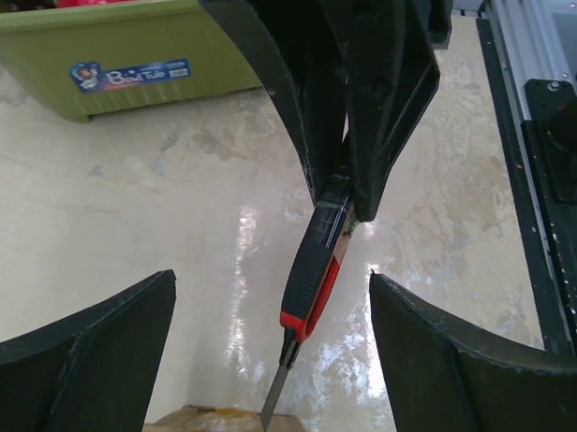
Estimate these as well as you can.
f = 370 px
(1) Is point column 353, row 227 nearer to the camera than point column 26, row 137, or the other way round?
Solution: That would be point column 353, row 227.
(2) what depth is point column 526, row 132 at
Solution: Looks like 0.506 m.
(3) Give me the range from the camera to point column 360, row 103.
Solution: Depth: 0.145 m.
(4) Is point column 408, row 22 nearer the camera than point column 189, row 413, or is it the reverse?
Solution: Pretty sure it's point column 408, row 22.
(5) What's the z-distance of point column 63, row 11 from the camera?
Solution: The camera is 0.309 m from point column 63, row 11.
